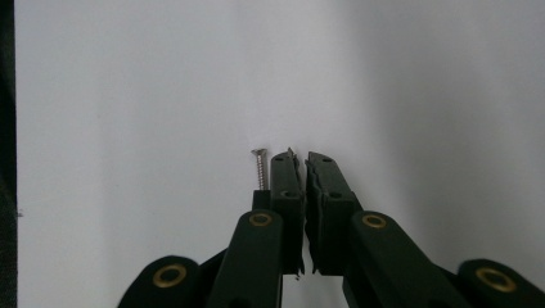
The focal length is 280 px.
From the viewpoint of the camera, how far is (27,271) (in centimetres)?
12.7

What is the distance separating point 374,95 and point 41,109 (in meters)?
0.171

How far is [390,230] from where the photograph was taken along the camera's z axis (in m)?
0.064

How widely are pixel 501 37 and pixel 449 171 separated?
69 mm

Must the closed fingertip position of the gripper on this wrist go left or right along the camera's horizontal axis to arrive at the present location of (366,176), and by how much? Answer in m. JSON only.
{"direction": "right", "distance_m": 0.032}

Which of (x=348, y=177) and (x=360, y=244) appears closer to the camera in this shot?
(x=360, y=244)

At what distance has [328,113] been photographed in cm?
13.0

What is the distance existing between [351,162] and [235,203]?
5.4 centimetres

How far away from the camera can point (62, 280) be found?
4.93 inches

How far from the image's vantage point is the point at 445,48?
0.130m

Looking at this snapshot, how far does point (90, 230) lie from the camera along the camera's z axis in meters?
0.130

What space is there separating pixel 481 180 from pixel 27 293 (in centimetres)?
20.3

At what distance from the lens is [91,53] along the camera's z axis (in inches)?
6.06

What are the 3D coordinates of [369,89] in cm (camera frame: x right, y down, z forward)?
(4.5, -3.0, 13.0)

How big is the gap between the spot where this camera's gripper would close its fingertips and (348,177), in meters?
0.027

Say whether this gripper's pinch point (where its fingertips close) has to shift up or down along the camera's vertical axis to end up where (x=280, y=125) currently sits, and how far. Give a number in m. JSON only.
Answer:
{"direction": "up", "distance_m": 0.020}

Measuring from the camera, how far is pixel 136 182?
0.438 ft

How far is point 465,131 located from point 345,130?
51 millimetres

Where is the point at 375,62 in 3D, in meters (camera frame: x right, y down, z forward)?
(0.049, -0.044, 0.133)

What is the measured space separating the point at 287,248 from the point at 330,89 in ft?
0.274

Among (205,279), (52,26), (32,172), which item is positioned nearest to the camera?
(205,279)

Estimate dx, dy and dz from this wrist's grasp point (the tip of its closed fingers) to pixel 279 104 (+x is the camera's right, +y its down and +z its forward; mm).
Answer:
(-5, -30, 22)

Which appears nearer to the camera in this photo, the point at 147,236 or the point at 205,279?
the point at 205,279

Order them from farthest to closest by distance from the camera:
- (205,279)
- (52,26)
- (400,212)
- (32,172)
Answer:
1. (52,26)
2. (32,172)
3. (400,212)
4. (205,279)

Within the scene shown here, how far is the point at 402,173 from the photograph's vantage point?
0.119 meters

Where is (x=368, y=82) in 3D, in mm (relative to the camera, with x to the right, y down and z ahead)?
(45, -33, 131)

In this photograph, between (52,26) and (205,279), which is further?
(52,26)
